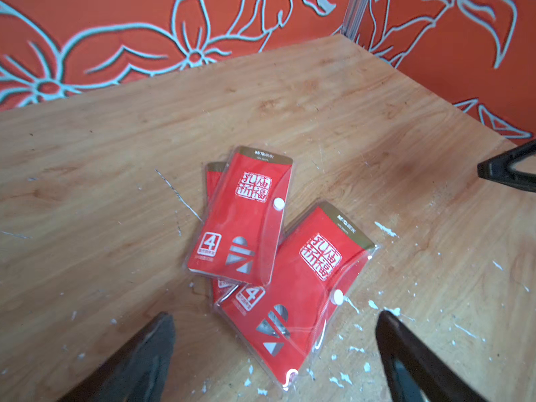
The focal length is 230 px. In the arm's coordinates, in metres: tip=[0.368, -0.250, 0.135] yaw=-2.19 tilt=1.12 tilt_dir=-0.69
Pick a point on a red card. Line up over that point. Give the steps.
Red card: pixel (280, 314)
Spot straight below the gripper: (256, 348)
Offset right in the image ≈ 0.020 m
Offset up in the image ≈ 0.023 m
Image right, in the arm's axes = (cos(yaw), sin(yaw)) = (cos(-2.19), sin(-2.19)) = (-0.580, -0.814)
Image up, in the arm's axes = (-sin(yaw), cos(yaw)) = (0.814, -0.580)
Move = offset right * image right + offset up * image up = 0.020 * (-0.580, -0.814) + 0.023 * (0.814, -0.580) = (0.007, -0.030) m
New position = tip + move = (0.368, -0.250) + (0.007, -0.030) = (0.375, -0.280) m
Length of the move = sqrt(0.007^2 + (-0.030)^2) = 0.031 m
Already lined up (within 0.02 m)? 0.031 >= 0.02, so no
